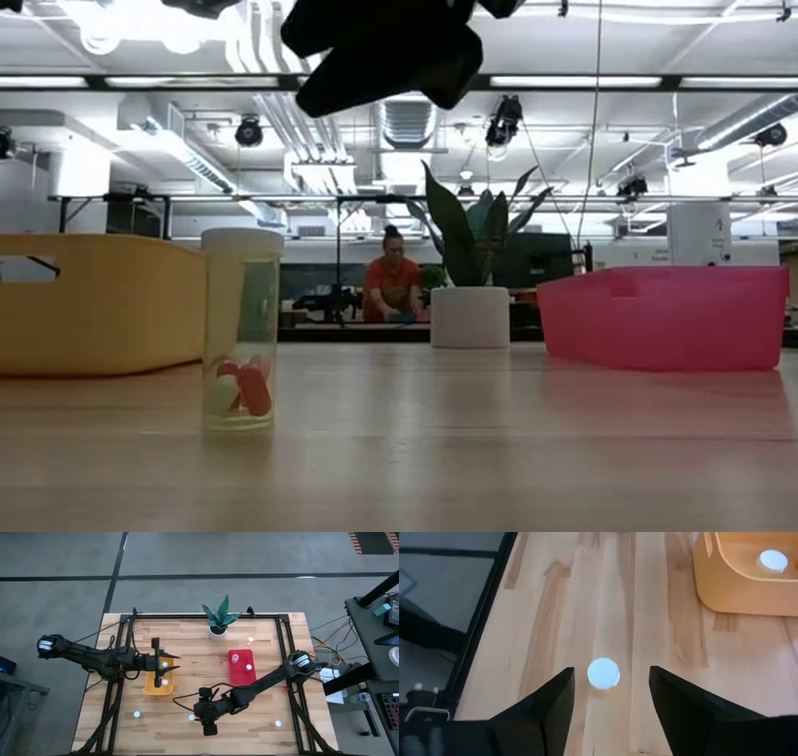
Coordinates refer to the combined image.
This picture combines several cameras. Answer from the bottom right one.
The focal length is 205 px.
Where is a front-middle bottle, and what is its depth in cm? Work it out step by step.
Location: (603, 673)
Edge pixels: (587, 673), (619, 673)
Span in pixels = 619 − 587 = 32 px
True span ≈ 2.7 cm
Depth = focal length × true span / span in pixels = 205 × 2.7 / 32 = 17.3 cm
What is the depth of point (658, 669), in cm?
10.3
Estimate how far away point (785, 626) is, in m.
0.242
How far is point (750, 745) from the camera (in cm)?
4.7
